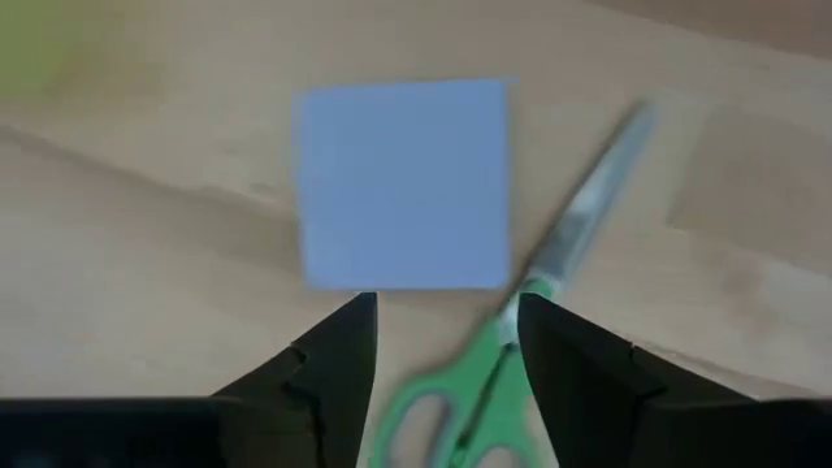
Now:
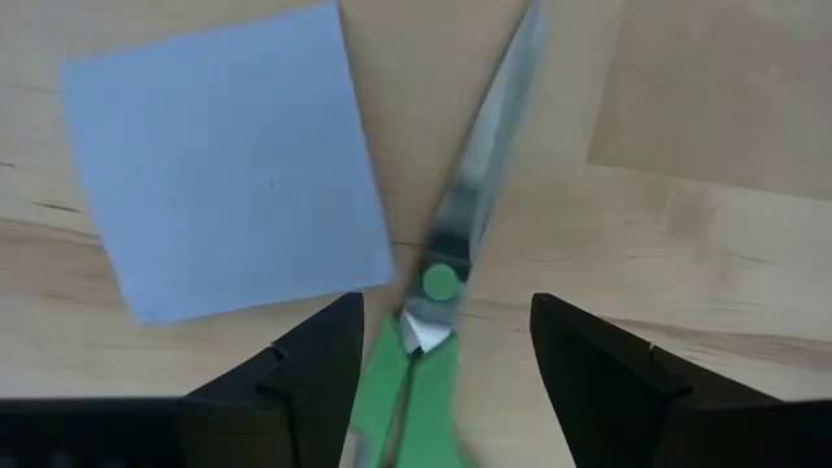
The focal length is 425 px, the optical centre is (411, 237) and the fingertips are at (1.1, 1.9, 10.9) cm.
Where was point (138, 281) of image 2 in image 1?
[320, 255]
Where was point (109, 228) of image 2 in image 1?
[306, 214]
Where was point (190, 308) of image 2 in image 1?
[349, 282]
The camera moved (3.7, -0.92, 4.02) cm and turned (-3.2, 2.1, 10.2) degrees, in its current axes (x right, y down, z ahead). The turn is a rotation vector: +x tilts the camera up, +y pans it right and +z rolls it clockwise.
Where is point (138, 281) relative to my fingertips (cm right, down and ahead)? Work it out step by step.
Match in image 1: (320, 255)
Lens distortion: small
Corrected for the turn = (320, 255) rotated by (3.2, -2.1, -10.2) degrees = (306, 249)
Parallax in x = 306 - 138 = 168 px
Pixels from centre = 306 - 411 = -105 px
Depth = (focal length * move right - pixels from centre * move ahead) / parallax = (425 * 3.7 - (-105) * 4.02) / 168 = (1572.5 - (-422.1)) / 168 = 1994.6 / 168 = 11.9 cm
Right of the camera = (x - centre x) * depth / focal length = (138 - 411) * 11.9 / 425 = -7.6 cm
Down from the camera = (y - centre y) * depth / focal length = (281 - 237) * 11.9 / 425 = 1.2 cm
From the fingertips = (right, down, depth) - fingertips = (-7.6, 1.2, 11.9) - (1.1, 1.9, 10.9) = (-8.7, -0.7, 1.0) cm
Between the fingers? no
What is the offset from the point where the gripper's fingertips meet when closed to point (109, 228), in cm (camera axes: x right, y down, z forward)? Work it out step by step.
Match in image 1: (306, 214)
Lens distortion: small
Corrected for the turn = (306, 214) rotated by (3.2, -2.1, -10.2) degrees = (284, 211)
Parallax in x = 284 - 109 = 175 px
Pixels from centre = 284 - 411 = -127 px
Depth = (focal length * move right - pixels from centre * move ahead) / parallax = (425 * 3.7 - (-127) * 4.02) / 175 = (1572.5 - (-510.54)) / 175 = 2083.04 / 175 = 11.9 cm
Right of the camera ~ -8.6 cm
Down from the camera ~ -0.3 cm
From the fingertips = (right, down, depth) - fingertips = (-8.6, -0.3, 11.9) - (1.1, 1.9, 10.9) = (-9.7, -2.2, 1.0) cm
Between the fingers? no
